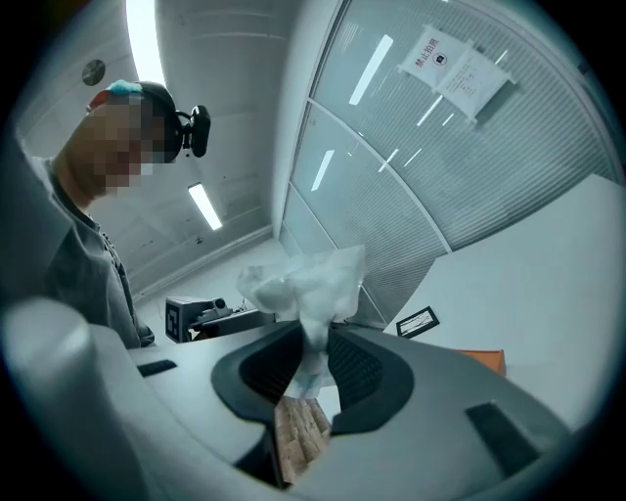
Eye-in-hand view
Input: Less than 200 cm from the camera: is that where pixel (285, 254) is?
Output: no
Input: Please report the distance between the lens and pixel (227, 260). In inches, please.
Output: 139.4 in
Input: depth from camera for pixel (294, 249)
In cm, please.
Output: 311.0 cm
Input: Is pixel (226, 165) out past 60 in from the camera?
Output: yes
